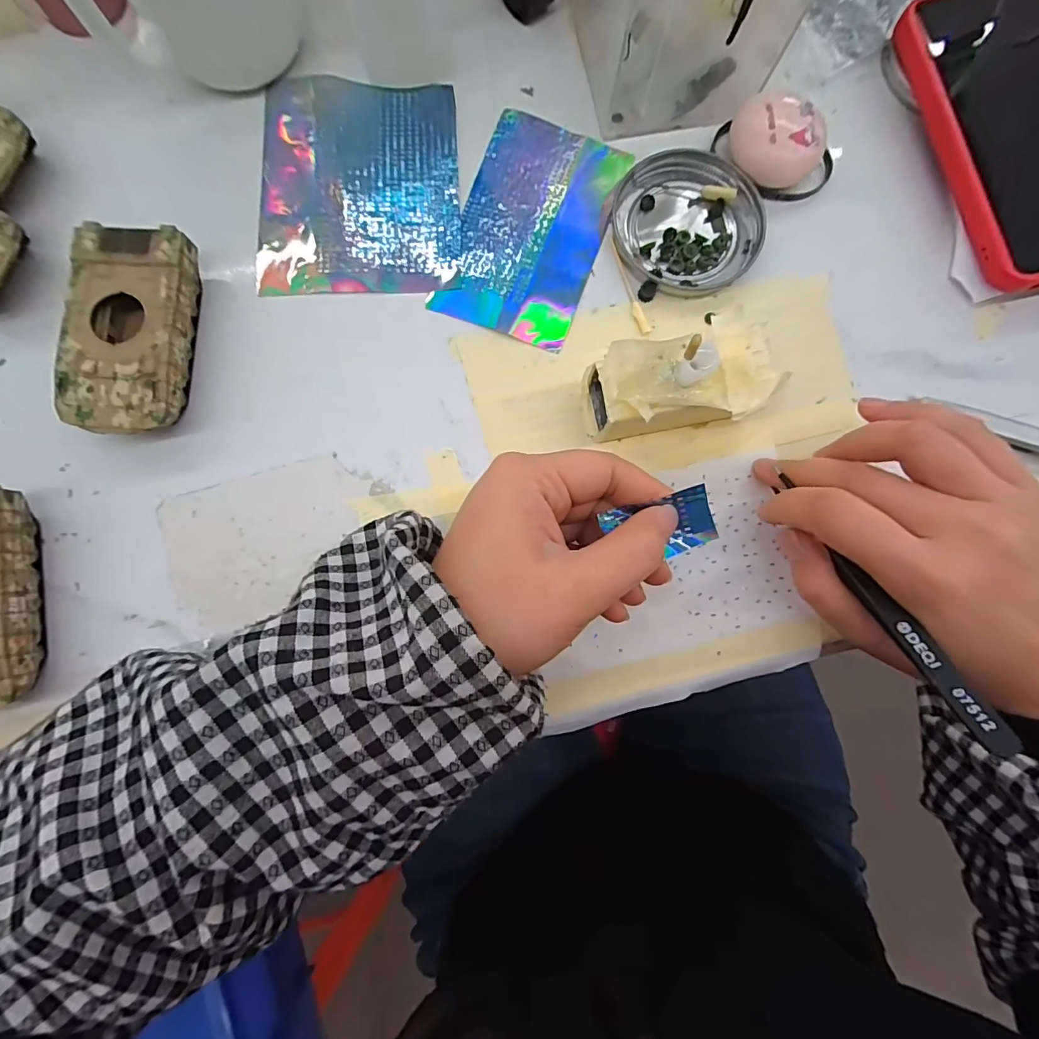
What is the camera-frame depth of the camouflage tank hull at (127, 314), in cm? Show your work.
Edge pixels: (139, 228), (115, 434)
Actual size parallel to the image plane: about 9.9 cm
Size in the image = sqrt((139 - 115)^2 + (434 - 228)^2) = 207 px
Focal length: about 470 px
Distance from the camera = focal length * actual size / size in the image = 470 * 9.9 / 207 = 22.5 cm
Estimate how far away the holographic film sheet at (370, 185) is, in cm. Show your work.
Edge pixels: (357, 82), (357, 293)
Actual size parallel to the image plane: about 11.4 cm
Size in the image = 293 - 82 = 211 px
Distance from the camera = focal length * actual size / size in the image = 470 * 11.4 / 211 = 25.4 cm
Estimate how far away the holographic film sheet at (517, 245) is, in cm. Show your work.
Edge pixels: (566, 130), (488, 330)
Actual size parallel to the image plane: about 11.4 cm
Size in the image = sqrt((566 - 488)^2 + (330 - 130)^2) = 215 px
Distance from the camera = focal length * actual size / size in the image = 470 * 11.4 / 215 = 24.9 cm
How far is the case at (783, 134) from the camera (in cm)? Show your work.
Edge pixels: (727, 140), (827, 140)
Actual size parallel to the image plane: about 5.2 cm
Size in the image = 827 - 727 = 100 px
Distance from the camera = focal length * actual size / size in the image = 470 * 5.2 / 100 = 24.4 cm
